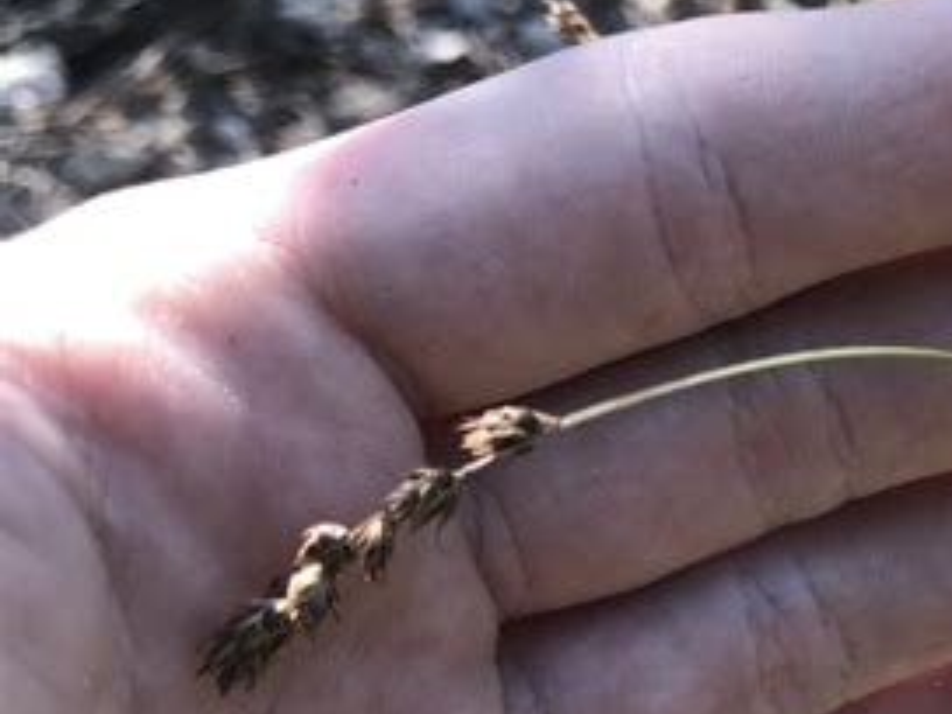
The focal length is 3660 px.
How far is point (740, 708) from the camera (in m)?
0.33
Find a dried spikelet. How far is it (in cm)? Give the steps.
Location: (362, 547)
Endpoints: (204, 677), (547, 411)
Size in pixels = sqrt((547 - 204)^2 + (677 - 411)^2) = 434 px
True size ≈ 3.0 cm
Depth = focal length * true size / size in pixels = 3660 * 3.0 / 434 = 25.3 cm
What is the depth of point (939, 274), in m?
0.31
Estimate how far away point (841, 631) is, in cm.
32.4
